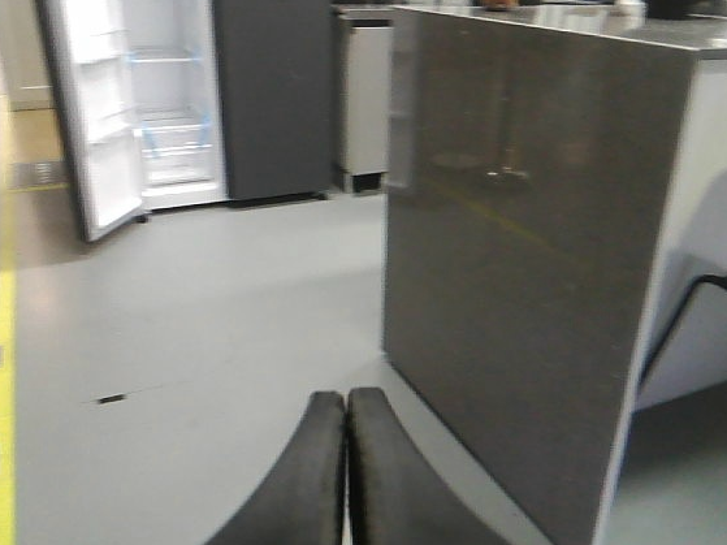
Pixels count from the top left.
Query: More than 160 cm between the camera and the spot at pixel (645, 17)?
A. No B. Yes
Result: A
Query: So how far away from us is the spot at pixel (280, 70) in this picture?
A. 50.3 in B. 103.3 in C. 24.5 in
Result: B
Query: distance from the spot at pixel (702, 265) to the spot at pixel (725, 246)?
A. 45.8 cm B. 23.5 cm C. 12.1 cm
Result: C
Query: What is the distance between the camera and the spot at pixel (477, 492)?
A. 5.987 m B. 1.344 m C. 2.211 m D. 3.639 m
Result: B
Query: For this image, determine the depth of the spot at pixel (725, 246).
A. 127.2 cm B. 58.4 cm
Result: A
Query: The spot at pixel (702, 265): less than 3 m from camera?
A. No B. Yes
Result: B
